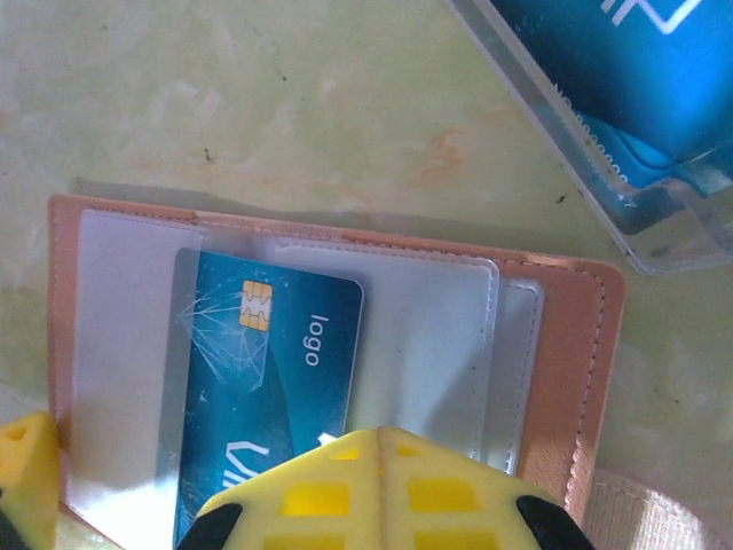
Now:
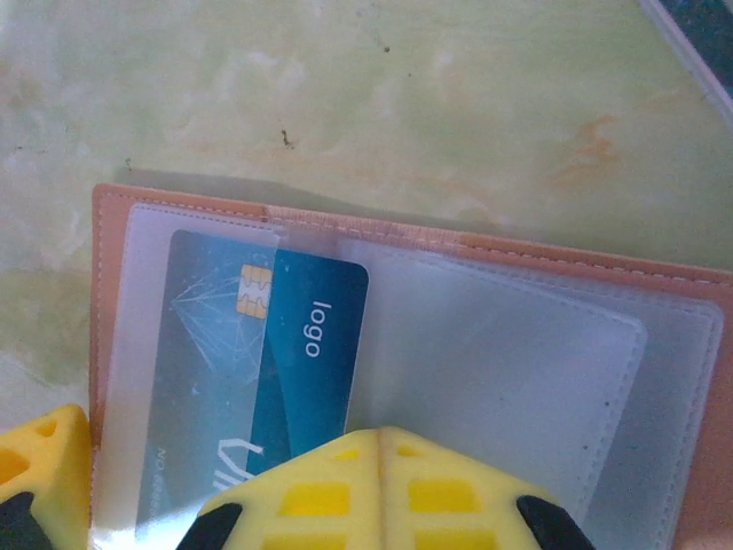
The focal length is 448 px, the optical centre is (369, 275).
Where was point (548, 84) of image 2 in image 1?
[407, 103]
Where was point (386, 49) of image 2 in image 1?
[284, 78]
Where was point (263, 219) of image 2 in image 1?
[193, 222]
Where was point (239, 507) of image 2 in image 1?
on the gripper
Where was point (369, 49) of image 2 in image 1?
[271, 79]
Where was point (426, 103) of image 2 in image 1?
[316, 122]
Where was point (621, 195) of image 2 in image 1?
[466, 191]
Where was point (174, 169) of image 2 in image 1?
[118, 184]
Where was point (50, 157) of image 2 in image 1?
[11, 178]
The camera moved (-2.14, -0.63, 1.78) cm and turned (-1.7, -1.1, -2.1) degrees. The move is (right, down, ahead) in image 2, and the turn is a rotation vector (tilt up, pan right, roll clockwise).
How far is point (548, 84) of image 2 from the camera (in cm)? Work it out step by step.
In image 1: (407, 103)
Lens distortion: small
Corrected for the turn = (407, 103) rotated by (1.7, 1.1, 2.1) degrees = (423, 89)
Disparity in x = 423 - 548 = -125 px
Pixels from centre = 423 - 369 = 54 px
Depth = (focal length * move right - pixels from centre * move ahead) / disparity = (448 * (-2.14) - 54 * 1.78) / (-125) = (-958.72 - 96.12) / (-125) = -1054.84 / (-125) = 8.4 cm
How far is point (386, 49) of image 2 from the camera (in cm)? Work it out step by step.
In image 1: (284, 78)
Lens distortion: small
Corrected for the turn = (284, 78) rotated by (1.7, 1.1, 2.1) degrees = (299, 60)
Disparity in x = 299 - 386 = -87 px
Pixels from centre = 299 - 369 = -70 px
Depth = (focal length * move right - pixels from centre * move ahead) / disparity = (448 * (-2.14) - (-70) * 1.78) / (-87) = (-958.72 - (-124.6)) / (-87) = -834.12 / (-87) = 9.6 cm
